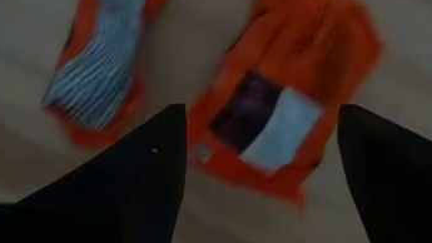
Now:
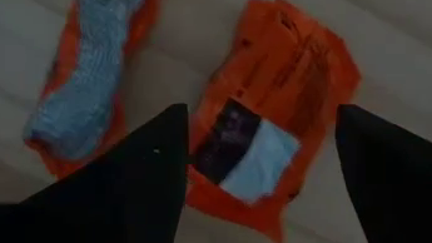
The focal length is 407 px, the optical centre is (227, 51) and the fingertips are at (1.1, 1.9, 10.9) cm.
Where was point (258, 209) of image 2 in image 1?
[278, 179]
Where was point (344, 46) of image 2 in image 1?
[366, 13]
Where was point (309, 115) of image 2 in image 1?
[331, 84]
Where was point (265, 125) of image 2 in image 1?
[286, 95]
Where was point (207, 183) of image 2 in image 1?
[227, 153]
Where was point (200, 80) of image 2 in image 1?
[219, 48]
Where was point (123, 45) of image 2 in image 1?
[141, 12]
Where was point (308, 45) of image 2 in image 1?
[328, 13]
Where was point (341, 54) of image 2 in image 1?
[361, 22]
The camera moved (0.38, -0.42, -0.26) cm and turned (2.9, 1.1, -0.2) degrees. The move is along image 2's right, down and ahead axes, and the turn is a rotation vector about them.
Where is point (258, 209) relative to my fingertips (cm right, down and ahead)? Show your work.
In image 1: (278, 179)
Lens distortion: small
Without the rotation = (278, 179) rotated by (-2.9, -1.1, 0.2) degrees = (270, 202)
Parallax in x = 270 - 258 = 12 px
Pixels from centre = 270 - 227 = 43 px
Depth = (focal length * move right - pixels from centre * move ahead) / parallax = (407 * 0.38 - 43 * (-0.26)) / 12 = (154.66 - (-11.18)) / 12 = 165.84 / 12 = 13.8 cm
Right of the camera = (x - centre x) * depth / focal length = (258 - 227) * 13.8 / 407 = 1.1 cm
Down from the camera = (y - centre y) * depth / focal length = (209 - 51) * 13.8 / 407 = 5.4 cm
Offset = (right, down, depth) - fingertips = (1.1, 5.4, 13.8) - (1.1, 1.9, 10.9) = (0.0, 3.5, 2.9) cm
Between the fingers? no
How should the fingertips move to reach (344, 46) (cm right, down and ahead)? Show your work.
In image 1: (366, 13)
Lens distortion: small
Without the rotation = (366, 13) rotated by (-2.9, -1.1, 0.2) degrees = (357, 34)
Parallax in x = 357 - 344 = 13 px
Pixels from centre = 357 - 227 = 130 px
Depth = (focal length * move right - pixels from centre * move ahead) / parallax = (407 * 0.38 - 130 * (-0.26)) / 13 = (154.66 - (-33.8)) / 13 = 188.46 / 13 = 14.5 cm
Right of the camera = (x - centre x) * depth / focal length = (344 - 227) * 14.5 / 407 = 4.2 cm
Down from the camera = (y - centre y) * depth / focal length = (46 - 51) * 14.5 / 407 = -0.2 cm
Offset = (right, down, depth) - fingertips = (4.2, -0.2, 14.5) - (1.1, 1.9, 10.9) = (3.1, -2.1, 3.6) cm
Between the fingers? no
